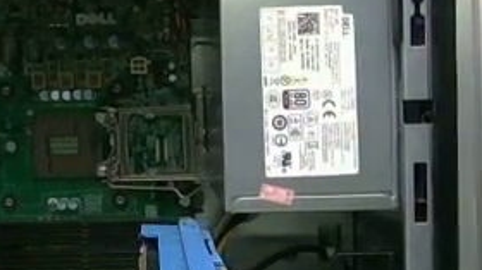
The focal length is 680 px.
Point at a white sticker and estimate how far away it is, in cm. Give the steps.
Pixel: (308, 42)
Edge pixels: (306, 8), (313, 176)
Span in pixels = sqrt((313 - 306)^2 + (176 - 8)^2) = 168 px
Real span ≈ 7.7 cm
Distance = focal length * real span / span in pixels = 680 * 7.7 / 168 = 31.2 cm
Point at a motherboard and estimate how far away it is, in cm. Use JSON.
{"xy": [14, 98], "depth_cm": 45.8}
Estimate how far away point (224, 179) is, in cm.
31.3
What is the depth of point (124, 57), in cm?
45.3
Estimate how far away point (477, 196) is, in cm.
46.6
